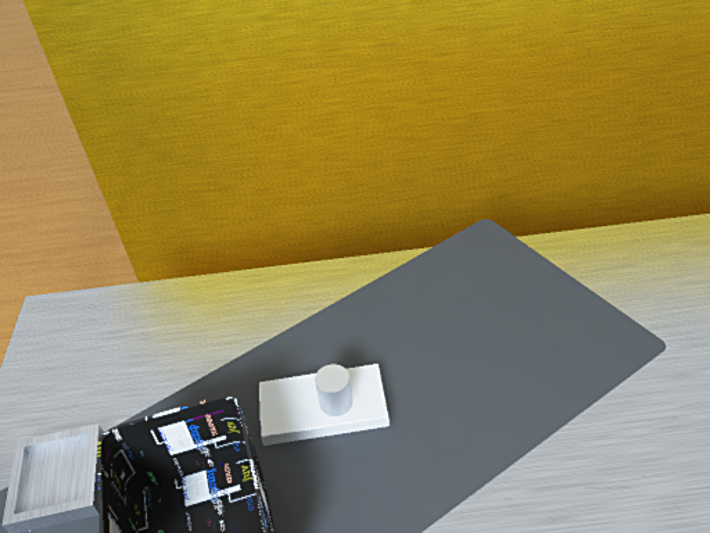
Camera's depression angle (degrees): 43
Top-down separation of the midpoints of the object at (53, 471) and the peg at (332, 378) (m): 0.23
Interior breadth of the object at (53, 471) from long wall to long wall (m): 0.05
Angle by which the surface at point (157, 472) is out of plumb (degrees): 0
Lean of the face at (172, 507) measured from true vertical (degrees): 90
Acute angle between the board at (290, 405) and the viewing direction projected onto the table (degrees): 87
